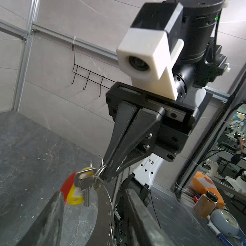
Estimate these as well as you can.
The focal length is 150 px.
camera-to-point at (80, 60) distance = 73.1 centimetres.
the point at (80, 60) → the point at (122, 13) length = 28.4 centimetres.
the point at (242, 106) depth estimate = 67.4 centimetres.
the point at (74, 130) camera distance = 82.5 centimetres.
